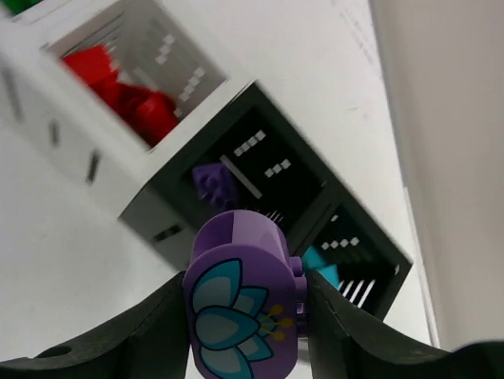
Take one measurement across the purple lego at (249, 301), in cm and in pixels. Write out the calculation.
True span ≈ 3.8 cm
Edge pixels: (184, 292), (296, 309)
Span in the image = √((296 − 184)² + (309 − 292)²) = 113 px
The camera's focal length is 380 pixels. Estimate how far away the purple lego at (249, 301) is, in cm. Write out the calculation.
Distance = focal length × true span ÷ span in the image = 380 × 3.8 ÷ 113 = 12.8 cm
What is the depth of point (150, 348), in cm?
9.2
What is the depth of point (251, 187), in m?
0.34
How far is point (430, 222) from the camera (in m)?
0.51
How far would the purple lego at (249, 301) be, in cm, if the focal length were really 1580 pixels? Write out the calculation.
Distance = focal length × true span ÷ span in the image = 1580 × 3.8 ÷ 113 = 53.1 cm
